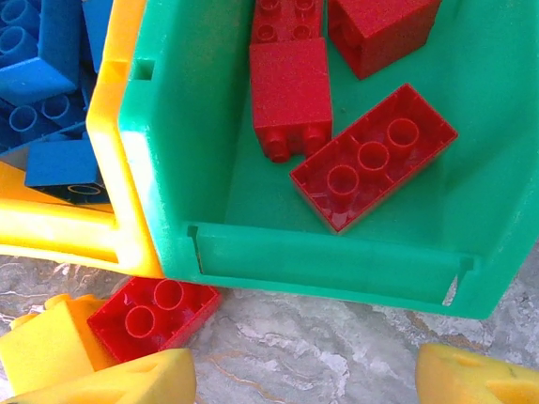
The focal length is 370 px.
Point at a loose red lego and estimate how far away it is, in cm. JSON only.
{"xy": [155, 318], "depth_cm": 14.8}
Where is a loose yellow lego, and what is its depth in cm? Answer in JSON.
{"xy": [46, 343], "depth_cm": 14.0}
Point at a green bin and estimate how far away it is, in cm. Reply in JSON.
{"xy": [318, 268], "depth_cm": 12.7}
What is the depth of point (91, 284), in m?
0.18
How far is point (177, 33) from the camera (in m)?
0.11
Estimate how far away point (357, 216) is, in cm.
14.3
